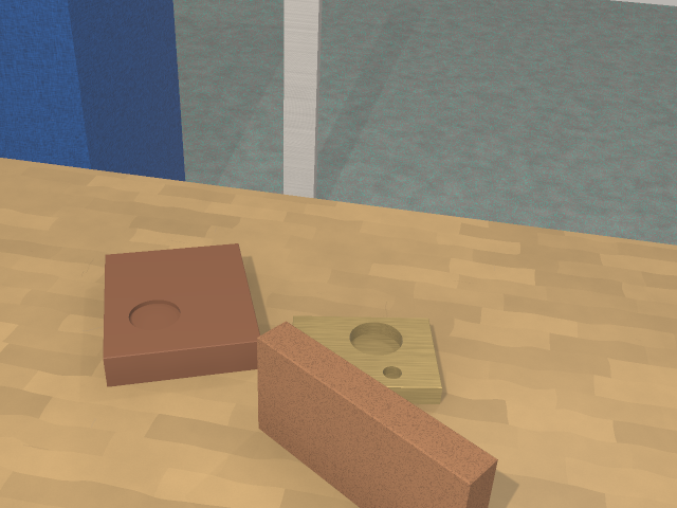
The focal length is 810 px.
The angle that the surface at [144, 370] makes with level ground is 90°.
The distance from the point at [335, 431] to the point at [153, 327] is 17.3 cm.
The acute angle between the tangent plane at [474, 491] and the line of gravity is 0°.
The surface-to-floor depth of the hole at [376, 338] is 1.0 cm.
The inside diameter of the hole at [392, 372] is 1.3 cm.
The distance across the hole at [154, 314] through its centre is 3.5 cm.
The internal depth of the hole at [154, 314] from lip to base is 0.3 cm.
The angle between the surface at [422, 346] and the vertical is 90°.
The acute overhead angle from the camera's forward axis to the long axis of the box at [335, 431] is 48°.
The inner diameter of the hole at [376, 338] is 3.8 cm.
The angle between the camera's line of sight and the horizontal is 33°.
